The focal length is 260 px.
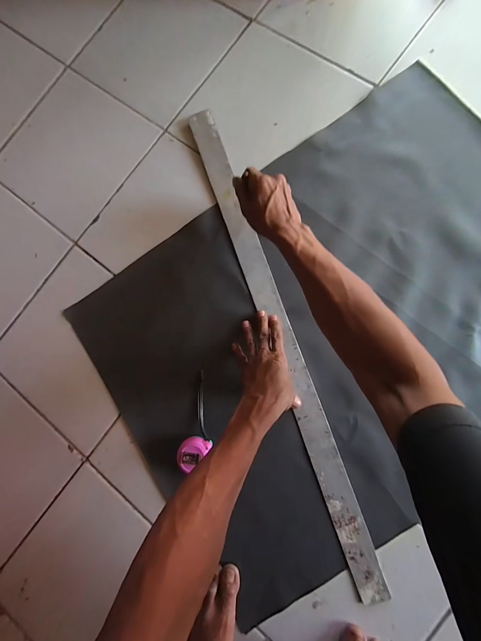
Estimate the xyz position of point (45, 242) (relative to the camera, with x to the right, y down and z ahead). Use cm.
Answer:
(-40.3, -16.2, 52.2)

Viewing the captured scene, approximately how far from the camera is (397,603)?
0.398 metres

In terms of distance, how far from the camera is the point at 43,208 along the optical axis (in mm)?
533

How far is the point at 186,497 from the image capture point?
25.5cm

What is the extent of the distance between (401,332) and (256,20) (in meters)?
0.696

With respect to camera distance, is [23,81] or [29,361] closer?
[29,361]

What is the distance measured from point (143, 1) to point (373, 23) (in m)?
0.489

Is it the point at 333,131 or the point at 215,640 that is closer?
the point at 215,640

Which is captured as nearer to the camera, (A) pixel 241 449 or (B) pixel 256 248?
(A) pixel 241 449

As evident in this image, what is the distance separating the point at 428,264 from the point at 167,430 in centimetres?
54.0

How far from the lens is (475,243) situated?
43.9 cm

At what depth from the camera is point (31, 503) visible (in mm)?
482

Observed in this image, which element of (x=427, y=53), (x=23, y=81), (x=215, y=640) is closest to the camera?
(x=215, y=640)

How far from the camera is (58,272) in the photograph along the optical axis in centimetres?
51.2

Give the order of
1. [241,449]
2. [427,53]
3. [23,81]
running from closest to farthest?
[241,449] → [427,53] → [23,81]

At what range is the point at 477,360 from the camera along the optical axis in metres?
0.423

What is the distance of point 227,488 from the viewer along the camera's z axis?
267mm

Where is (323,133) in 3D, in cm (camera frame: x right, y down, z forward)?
(15.8, -35.9, 48.8)

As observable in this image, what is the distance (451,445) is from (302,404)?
26.2 cm

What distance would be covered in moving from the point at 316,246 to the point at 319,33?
1.651ft

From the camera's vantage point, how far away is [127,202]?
0.523m

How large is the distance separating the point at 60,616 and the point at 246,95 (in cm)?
102.5

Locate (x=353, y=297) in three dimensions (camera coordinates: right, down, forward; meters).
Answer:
(0.128, -0.026, 0.291)
